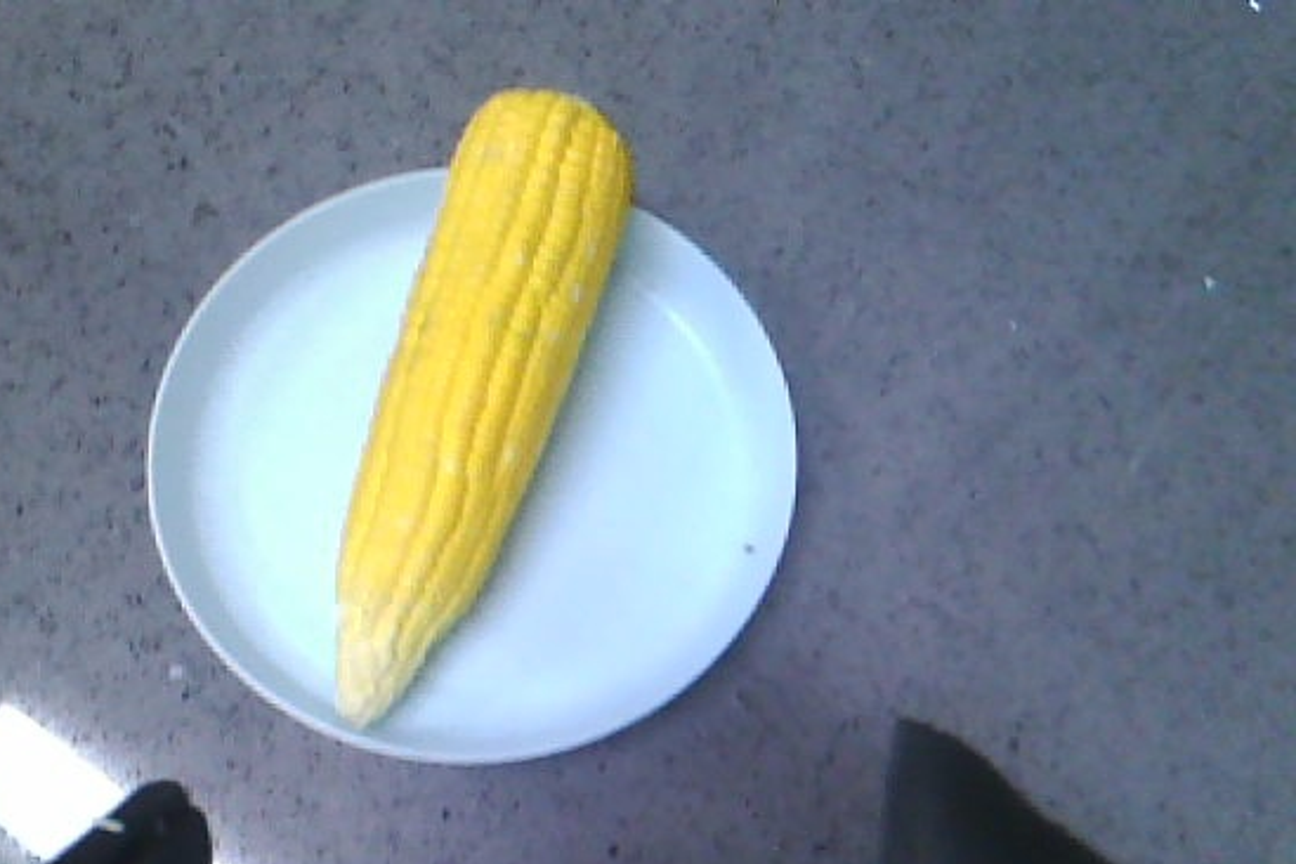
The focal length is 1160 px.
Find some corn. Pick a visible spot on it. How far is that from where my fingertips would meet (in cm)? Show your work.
Where the fingertips would meet: at (563, 858), depth: about 11.7 cm
Corn: at (532, 213), depth: about 30.8 cm
Forward = object depth - fingertip depth = 30.8 - 11.7 = 19.1 cm
Right of the fingertips: about -0.3 cm
Down from the fingertips: about -11.8 cm
Distance = sqrt(forward^2 + right^2 + down^2) = sqrt(19.1^2 + (-0.3)^2 + (-11.8)^2) = 22.5 cm
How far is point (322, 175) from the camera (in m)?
0.381
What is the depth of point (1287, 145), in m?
0.390
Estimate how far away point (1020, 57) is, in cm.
39.9
